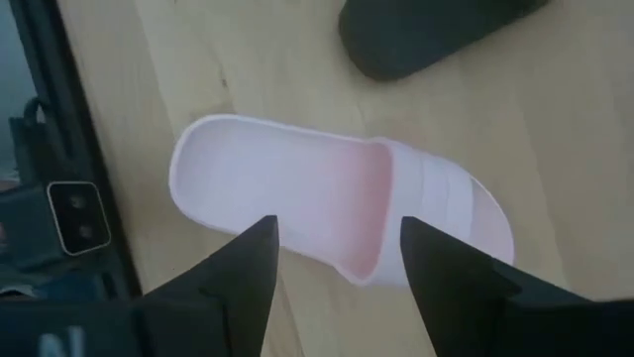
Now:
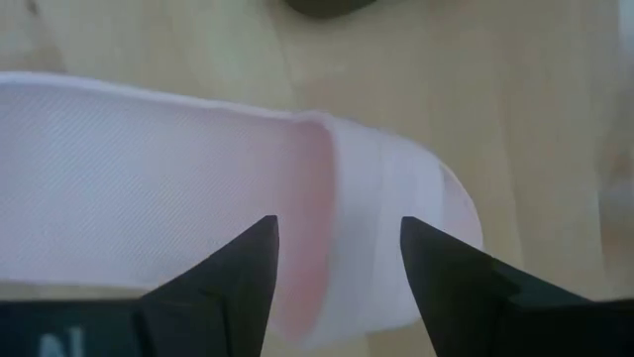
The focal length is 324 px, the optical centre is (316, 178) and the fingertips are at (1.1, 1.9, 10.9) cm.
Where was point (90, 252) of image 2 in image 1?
[243, 215]
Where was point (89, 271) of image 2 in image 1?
[241, 226]
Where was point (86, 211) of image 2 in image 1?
[243, 190]
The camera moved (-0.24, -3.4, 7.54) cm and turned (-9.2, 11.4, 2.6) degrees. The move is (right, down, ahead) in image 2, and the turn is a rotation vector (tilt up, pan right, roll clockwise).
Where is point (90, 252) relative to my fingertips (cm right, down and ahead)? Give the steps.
Same point in image 1: (243, 215)
Lens distortion: small
Corrected for the turn = (243, 215) rotated by (9.2, -11.4, -2.6) degrees = (172, 168)
Parallax in y = 168 − 252 = -84 px
Pixels from centre = 168 − 178 = -10 px
Depth = (focal length × move down − pixels from centre × move ahead) / parallax = (324 × (-3.4) − (-10) × 7.54) / (-84) = (-1101.6 − (-75.4)) / (-84) = -1026.2 / (-84) = 12.2 cm
Right of the camera = (x − centre x) × depth / focal length = (90 − 316) × 12.2 / 324 = -8.5 cm
Down from the camera = (y − centre y) × depth / focal length = (252 − 178) × 12.2 / 324 = 2.8 cm
From the fingertips = (right, down, depth) − fingertips = (-8.5, 2.8, 12.2) − (1.1, 1.9, 10.9) = (-9.6, 0.9, 1.3) cm
If I closed now, would that point be between the fingertips? no
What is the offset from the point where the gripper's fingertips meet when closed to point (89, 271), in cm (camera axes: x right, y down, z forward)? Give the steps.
Same point in image 1: (241, 226)
Lens distortion: small
Corrected for the turn = (241, 226) rotated by (9.2, -11.4, -2.6) degrees = (171, 180)
Parallax in y = 180 − 271 = -91 px
Pixels from centre = 180 − 178 = 2 px
Depth = (focal length × move down − pixels from centre × move ahead) / parallax = (324 × (-3.4) − 2 × 7.54) / (-91) = (-1101.6 − 15.08) / (-91) = -1116.68 / (-91) = 12.3 cm
Right of the camera = (x − centre x) × depth / focal length = (89 − 316) × 12.3 / 324 = -8.6 cm
Down from the camera = (y − centre y) × depth / focal length = (271 − 178) × 12.3 / 324 = 3.5 cm
From the fingertips = (right, down, depth) − fingertips = (-8.6, 3.5, 12.3) − (1.1, 1.9, 10.9) = (-9.7, 1.6, 1.4) cm
If I closed now, would that point be between the fingertips? no
